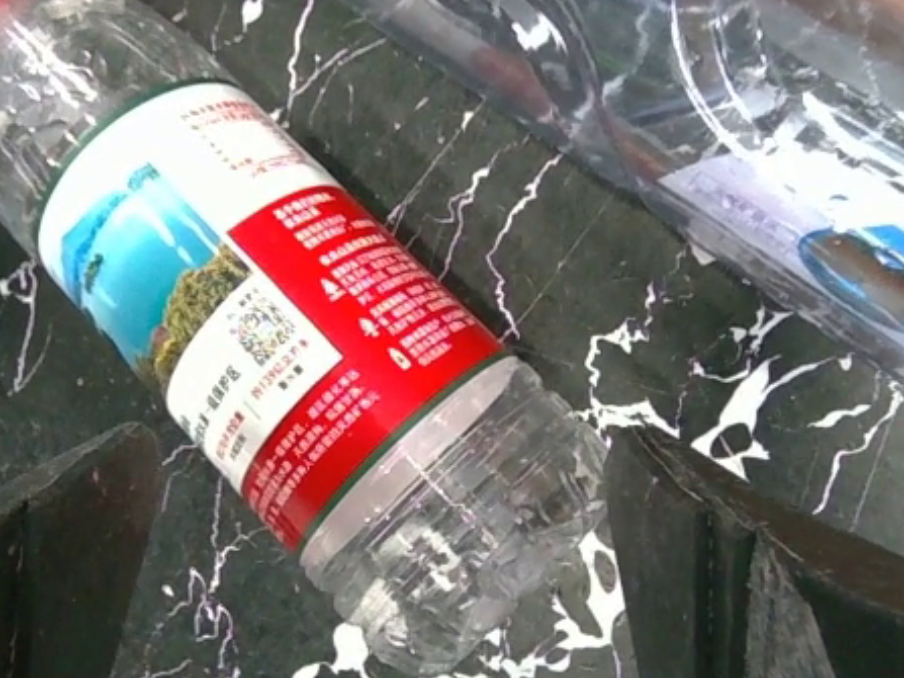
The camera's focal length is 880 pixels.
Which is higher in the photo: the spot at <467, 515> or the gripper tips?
the gripper tips
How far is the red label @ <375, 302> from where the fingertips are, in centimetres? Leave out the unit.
3.1
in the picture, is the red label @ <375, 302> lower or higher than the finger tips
higher
